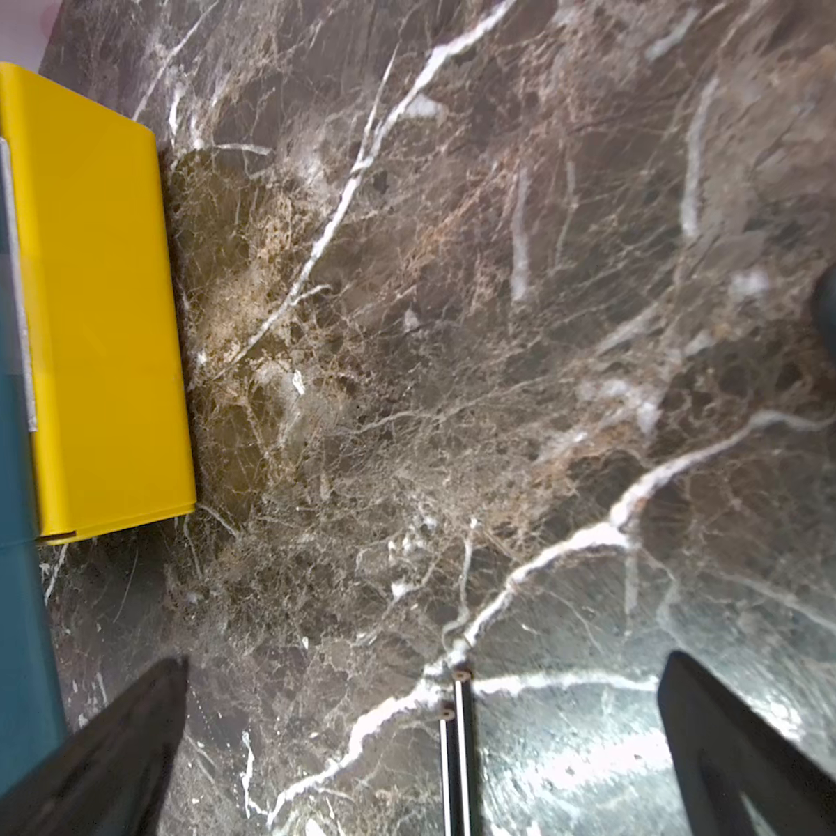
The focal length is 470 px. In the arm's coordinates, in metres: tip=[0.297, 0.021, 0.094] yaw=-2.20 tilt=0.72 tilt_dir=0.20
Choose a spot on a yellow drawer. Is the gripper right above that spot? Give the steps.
Yellow drawer: pixel (97, 290)
Spot straight below the gripper: (546, 573)
Offset right in the image ≈ -0.204 m
Offset up in the image ≈ 0.109 m
Image right, in the arm's axes = (cos(yaw), sin(yaw)) = (cos(-2.20), sin(-2.20)) = (-0.589, -0.808)
Image up, in the arm's axes = (-sin(yaw), cos(yaw)) = (0.808, -0.589)
Move = offset right × image right + offset up × image up = -0.204 × (-0.589, -0.808) + 0.109 × (0.808, -0.589) = (0.208, 0.101) m
Goal = tip + move = (0.297, 0.021) + (0.208, 0.101) = (0.505, 0.122) m
Distance to move = √(0.208² + 0.101²) = 0.231 m
Lined up (within 0.02 m)? 0.231 ≥ 0.02, so no
